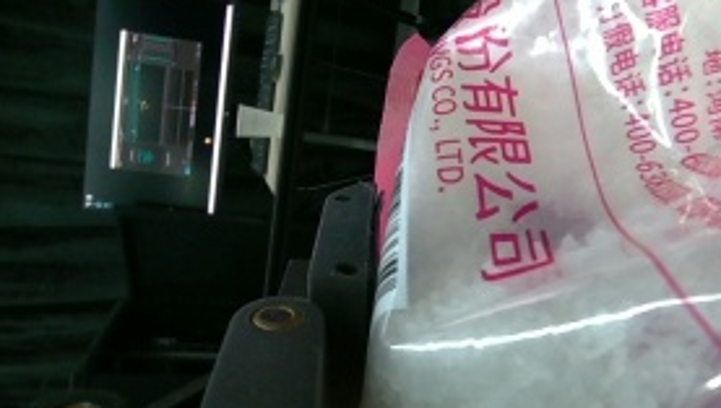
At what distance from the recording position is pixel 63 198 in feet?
6.40

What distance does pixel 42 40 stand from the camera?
187.4 cm

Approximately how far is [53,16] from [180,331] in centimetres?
107.5

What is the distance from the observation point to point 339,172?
1.92 m

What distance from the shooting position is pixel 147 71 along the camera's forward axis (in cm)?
166.0

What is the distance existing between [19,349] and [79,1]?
3.863 ft

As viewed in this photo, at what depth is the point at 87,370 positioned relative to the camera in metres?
1.50

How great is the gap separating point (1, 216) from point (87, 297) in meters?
0.37

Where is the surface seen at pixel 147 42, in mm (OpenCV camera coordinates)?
(-594, -451, 1651)

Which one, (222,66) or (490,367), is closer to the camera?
(490,367)

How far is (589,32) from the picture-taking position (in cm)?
14.0

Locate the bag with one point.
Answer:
[652,313]

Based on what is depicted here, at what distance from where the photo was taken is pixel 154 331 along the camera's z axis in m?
1.88

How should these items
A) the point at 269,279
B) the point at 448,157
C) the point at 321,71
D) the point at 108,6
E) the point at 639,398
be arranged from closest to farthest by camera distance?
1. the point at 639,398
2. the point at 448,157
3. the point at 269,279
4. the point at 108,6
5. the point at 321,71

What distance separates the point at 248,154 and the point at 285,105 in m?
0.56

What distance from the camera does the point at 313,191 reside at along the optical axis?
1872mm

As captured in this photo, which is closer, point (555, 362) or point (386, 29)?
point (555, 362)

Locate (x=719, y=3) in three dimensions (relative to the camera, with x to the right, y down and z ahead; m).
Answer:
(0.082, -0.046, 0.126)
